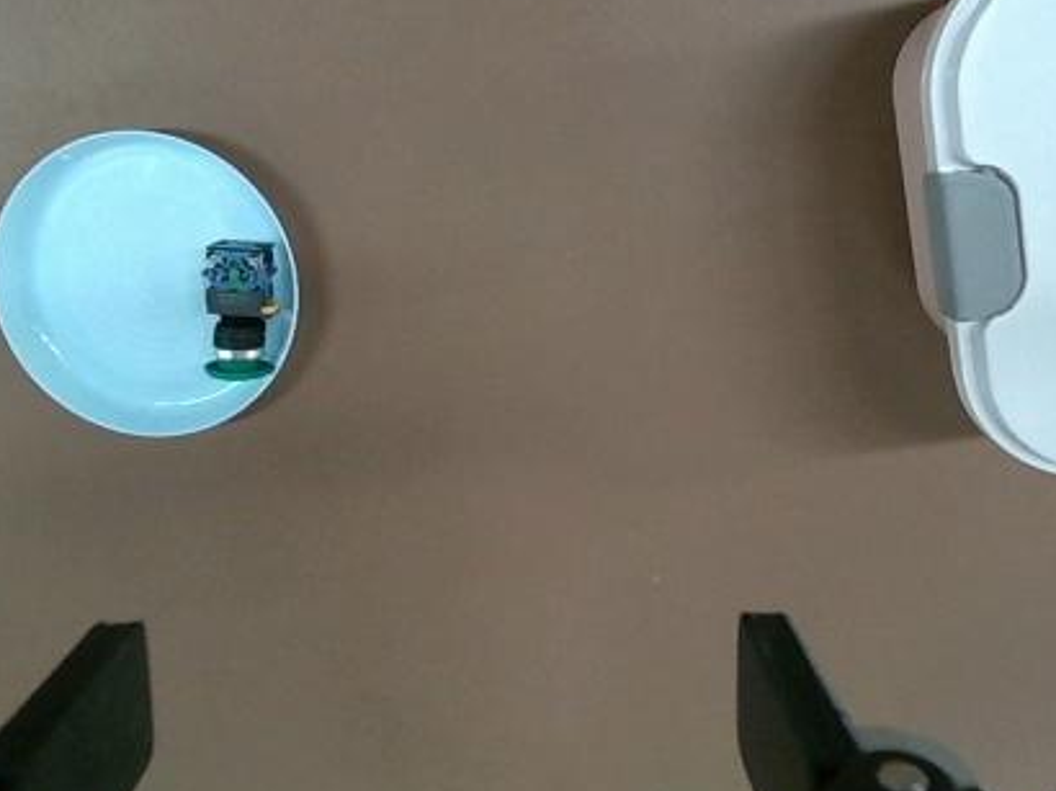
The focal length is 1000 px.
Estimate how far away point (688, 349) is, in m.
0.592
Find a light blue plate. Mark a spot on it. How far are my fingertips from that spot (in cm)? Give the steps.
Where the fingertips would meet: pixel (450, 636), depth ≈ 16.4 cm
Light blue plate: pixel (106, 228), depth ≈ 59.7 cm
Ahead = object depth − fingertip depth = 59.7 − 16.4 = 43.3 cm
Right of the fingertips ≈ -23.3 cm
Down from the fingertips ≈ -8.0 cm
Total distance = √(ahead² + right² + down²) = √(43.3² + (-23.3)² + (-8.0)²) = 49.8 cm
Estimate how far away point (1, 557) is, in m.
0.649
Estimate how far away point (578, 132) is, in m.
0.570
